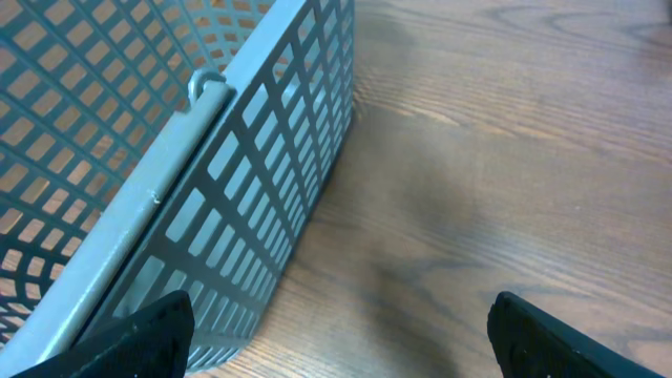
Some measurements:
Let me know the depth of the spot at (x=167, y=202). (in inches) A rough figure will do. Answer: 5
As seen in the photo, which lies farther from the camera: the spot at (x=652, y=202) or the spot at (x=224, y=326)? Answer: spot at (x=652, y=202)
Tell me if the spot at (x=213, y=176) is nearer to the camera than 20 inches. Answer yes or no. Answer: Yes.
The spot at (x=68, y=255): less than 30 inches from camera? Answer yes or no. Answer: Yes.
